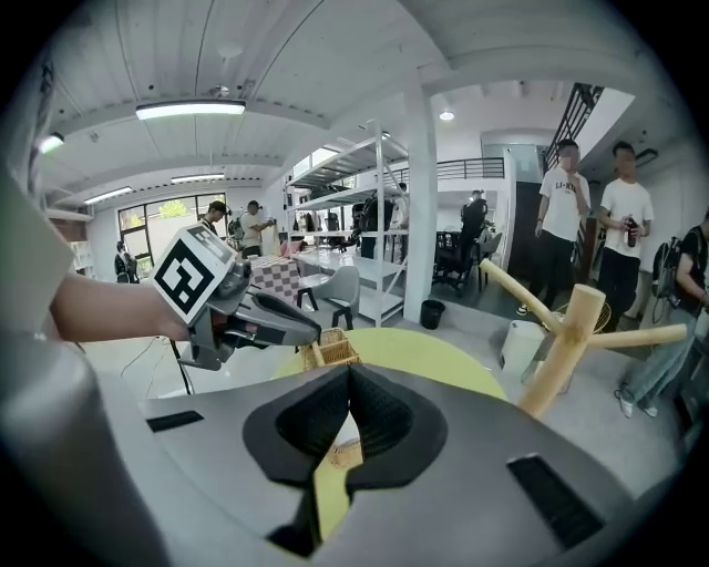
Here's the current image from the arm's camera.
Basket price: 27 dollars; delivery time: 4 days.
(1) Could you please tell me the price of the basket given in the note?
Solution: The basket's price is given as 27 dollars.
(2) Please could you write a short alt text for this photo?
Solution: A wide fisheye view past gripper jaws into a bright workshop with several people standing around.
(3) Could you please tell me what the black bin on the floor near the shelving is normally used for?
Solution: Holding rubbish
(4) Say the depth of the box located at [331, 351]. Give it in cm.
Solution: 41
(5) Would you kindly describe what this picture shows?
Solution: A fisheye camera looks over dark gripper jaws at a round yellow-green table with a small woven basket, while another gripper with a black and white marker is on the left, a wooden stand is on the right, and people stand around a white room with metal shelves.
